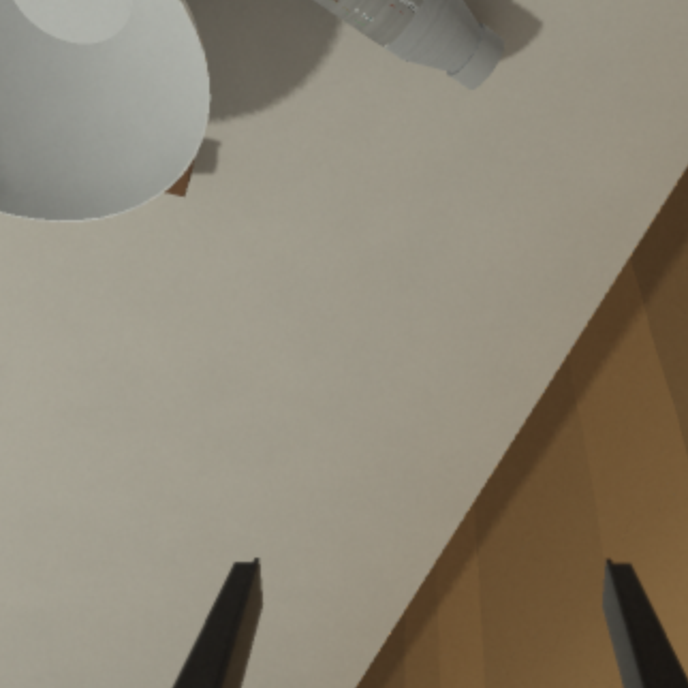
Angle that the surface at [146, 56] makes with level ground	52 deg
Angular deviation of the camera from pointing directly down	46 deg
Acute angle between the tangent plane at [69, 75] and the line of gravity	39 deg
